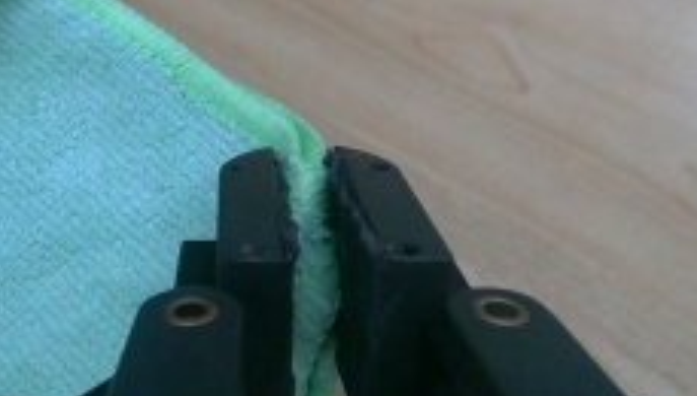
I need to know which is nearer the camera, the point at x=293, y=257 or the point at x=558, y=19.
point at x=293, y=257
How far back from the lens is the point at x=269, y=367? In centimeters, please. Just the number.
7.6
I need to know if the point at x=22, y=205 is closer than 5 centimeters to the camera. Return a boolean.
false
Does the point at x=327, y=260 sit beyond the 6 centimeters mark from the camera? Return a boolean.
true
